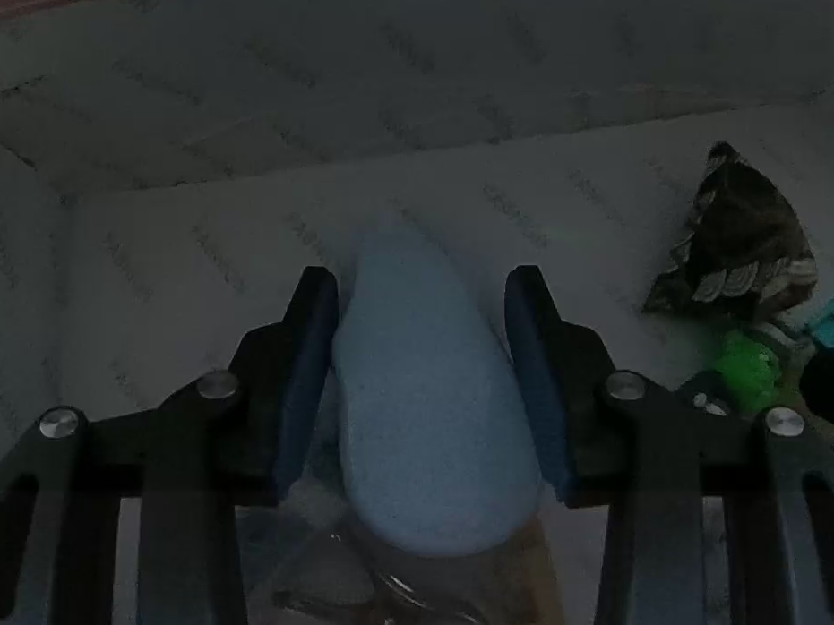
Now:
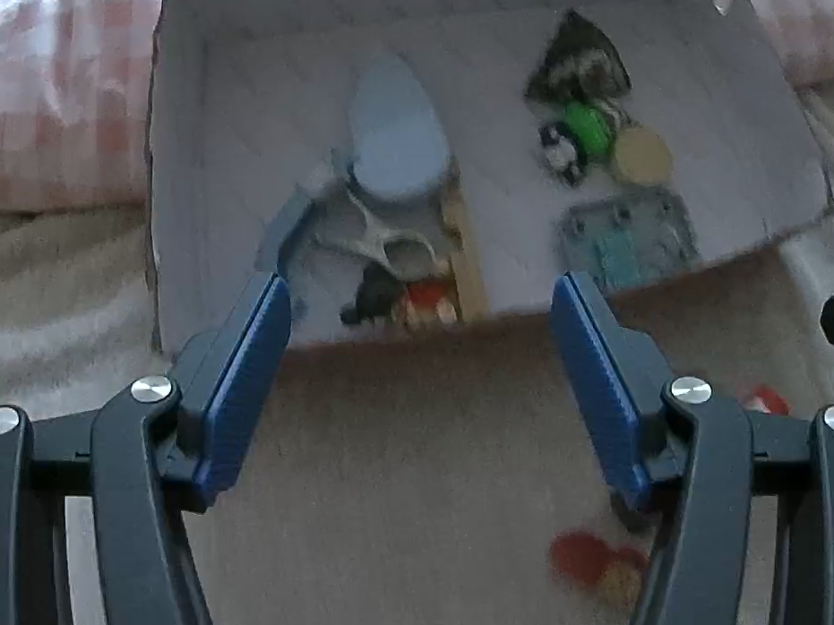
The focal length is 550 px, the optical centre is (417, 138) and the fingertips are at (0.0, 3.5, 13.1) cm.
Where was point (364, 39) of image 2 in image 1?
[350, 193]
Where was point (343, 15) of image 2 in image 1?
[307, 146]
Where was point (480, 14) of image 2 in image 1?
[554, 139]
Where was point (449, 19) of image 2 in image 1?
[501, 149]
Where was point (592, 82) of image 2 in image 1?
[776, 304]
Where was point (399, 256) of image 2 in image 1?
out of view
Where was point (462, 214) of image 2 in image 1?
[542, 569]
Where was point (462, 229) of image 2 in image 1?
[542, 597]
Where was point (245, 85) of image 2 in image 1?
[132, 282]
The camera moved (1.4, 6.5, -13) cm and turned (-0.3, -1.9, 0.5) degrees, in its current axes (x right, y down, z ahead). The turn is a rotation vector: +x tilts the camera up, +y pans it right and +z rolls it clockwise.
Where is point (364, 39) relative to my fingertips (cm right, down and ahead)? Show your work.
Match in image 1: (350, 193)
Lens distortion: small
Corrected for the turn = (350, 193) rotated by (0.3, 1.9, -0.5) degrees = (369, 190)
Shift in y = 190 − 39 = 151 px
Pixels from centre = 190 − 138 = 52 px
Depth = (focal length × move down − pixels from centre × move ahead) / shift = (550 × 6.5 − 52 × (-13)) / 151 = (3575 − (-676)) / 151 = 4251 / 151 = 28.2 cm
Right of the camera = (x − centre x) × depth / focal length = (364 − 417) × 28.2 / 550 = -2.7 cm
Down from the camera = (y − centre y) × depth / focal length = (39 − 138) × 28.2 / 550 = -5.1 cm
Offset = (right, down, depth) − fingertips = (-2.7, -5.1, 28.2) − (0.0, 3.5, 13.1) = (-2.7, -8.6, 15.1) cm
Would the fingertips close on that exact spot? no
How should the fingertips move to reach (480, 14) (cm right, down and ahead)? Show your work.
Match in image 1: (554, 139)
Lens distortion: small
Corrected for the turn = (554, 139) rotated by (0.3, 1.9, -0.5) degrees = (574, 135)
Shift in y = 135 − 14 = 121 px
Pixels from centre = 135 − 138 = -3 px
Depth = (focal length × move down − pixels from centre × move ahead) / shift = (550 × 6.5 − (-3) × (-13)) / 121 = (3575 − 39) / 121 = 3536 / 121 = 29.2 cm
Right of the camera ≈ 3.4 cm
Down from the camera ≈ -6.8 cm
Offset = (right, down, depth) − fingertips = (3.4, -6.8, 29.2) − (0.0, 3.5, 13.1) = (3.4, -10.3, 16.1) cm
Would the fingertips close on that exact spot? no
